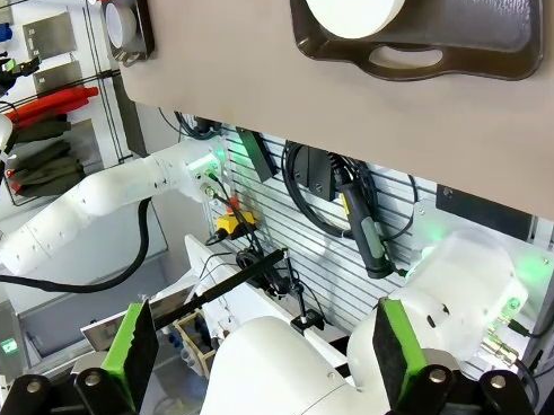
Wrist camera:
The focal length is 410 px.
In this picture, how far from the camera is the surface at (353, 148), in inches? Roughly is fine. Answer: 19in.
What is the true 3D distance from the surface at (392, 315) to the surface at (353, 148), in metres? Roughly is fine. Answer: Approximately 0.37m.
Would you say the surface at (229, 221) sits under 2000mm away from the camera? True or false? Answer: true
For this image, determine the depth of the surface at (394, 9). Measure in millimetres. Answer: About 305mm from the camera.
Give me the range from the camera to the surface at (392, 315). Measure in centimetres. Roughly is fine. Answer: Roughly 14cm from the viewpoint.
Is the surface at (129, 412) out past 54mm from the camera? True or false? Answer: true
